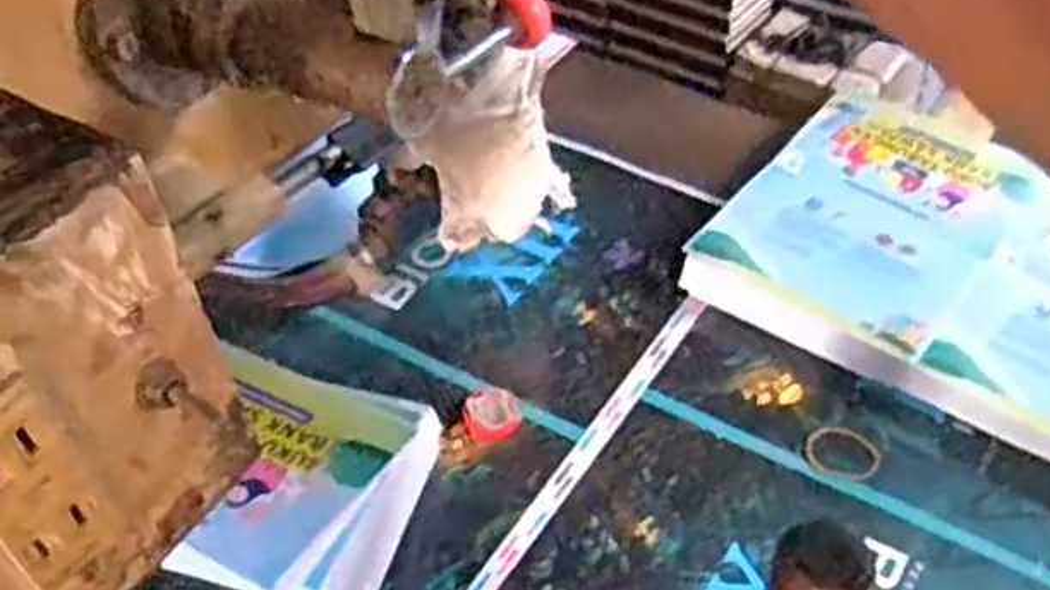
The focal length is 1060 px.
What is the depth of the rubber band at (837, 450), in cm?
59.0
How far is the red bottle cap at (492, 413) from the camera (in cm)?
59.6
